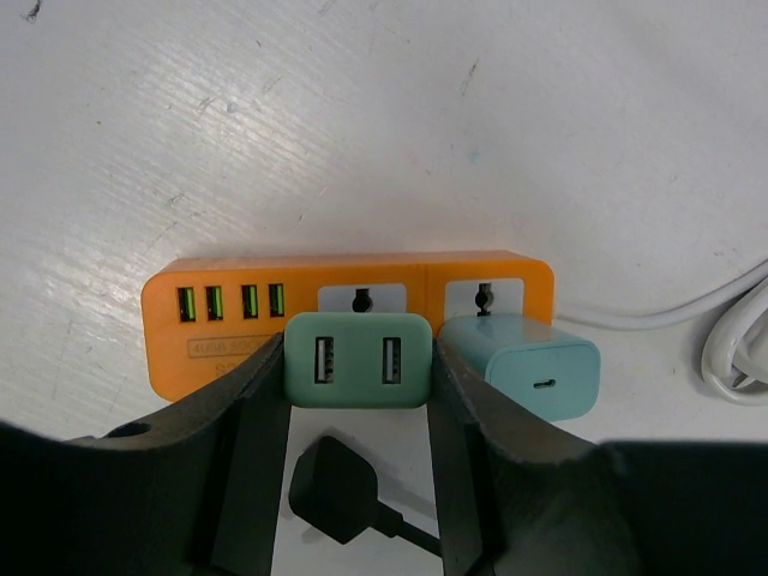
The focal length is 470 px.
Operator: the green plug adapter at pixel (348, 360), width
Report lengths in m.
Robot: Best guess: 0.025 m.
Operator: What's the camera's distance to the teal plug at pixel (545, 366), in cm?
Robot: Roughly 14.8 cm.
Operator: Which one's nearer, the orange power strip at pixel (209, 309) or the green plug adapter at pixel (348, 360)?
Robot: The green plug adapter sits closer.
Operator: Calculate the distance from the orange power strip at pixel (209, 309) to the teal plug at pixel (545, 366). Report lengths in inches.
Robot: Roughly 4.6 in.
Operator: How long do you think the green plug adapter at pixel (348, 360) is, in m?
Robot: Approximately 0.039 m.
